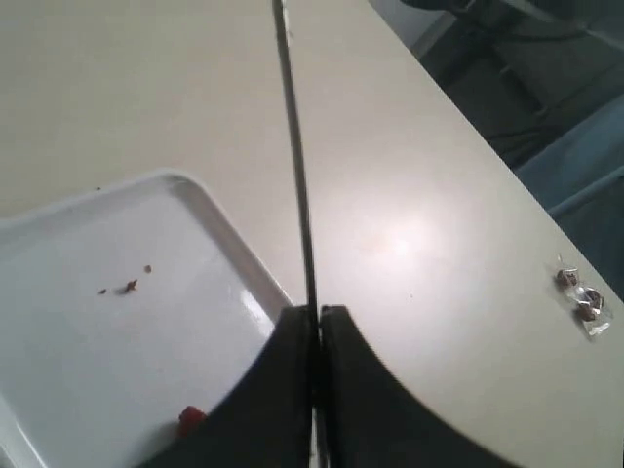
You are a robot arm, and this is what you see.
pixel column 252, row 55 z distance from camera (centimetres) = 53.6
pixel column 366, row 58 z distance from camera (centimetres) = 70.9
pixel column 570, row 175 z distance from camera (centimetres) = 186.9
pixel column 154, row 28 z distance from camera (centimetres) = 46.1
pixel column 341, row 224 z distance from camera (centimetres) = 45.9
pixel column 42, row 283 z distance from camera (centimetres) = 27.0
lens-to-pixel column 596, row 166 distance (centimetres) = 179.2
